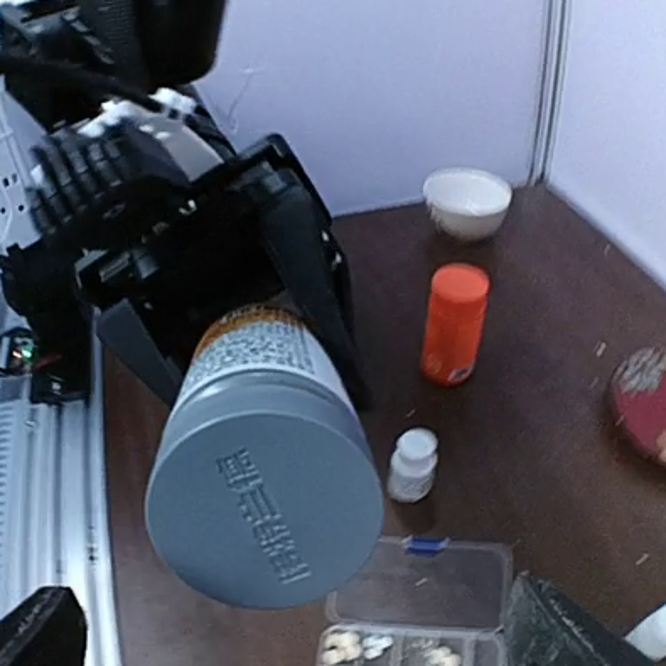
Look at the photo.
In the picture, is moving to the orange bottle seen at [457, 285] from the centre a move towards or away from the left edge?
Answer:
away from
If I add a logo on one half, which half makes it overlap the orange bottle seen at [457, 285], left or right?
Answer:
right
